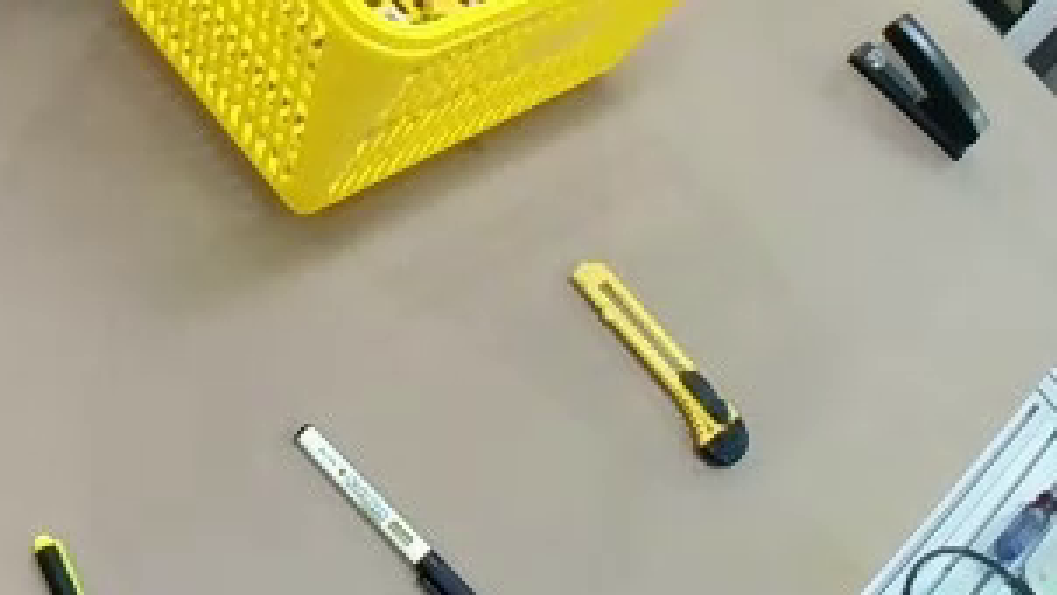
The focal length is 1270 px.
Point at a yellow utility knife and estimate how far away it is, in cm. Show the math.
Pixel: (722, 439)
Edge pixels: (594, 264), (736, 459)
Size in pixels = √((736 − 594)² + (459 − 264)²) = 241 px
True size ≈ 14.1 cm
Depth = focal length × true size / size in pixels = 1270 × 14.1 / 241 = 74.3 cm
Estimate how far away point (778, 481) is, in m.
0.731
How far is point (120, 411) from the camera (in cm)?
59.2
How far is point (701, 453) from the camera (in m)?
0.714
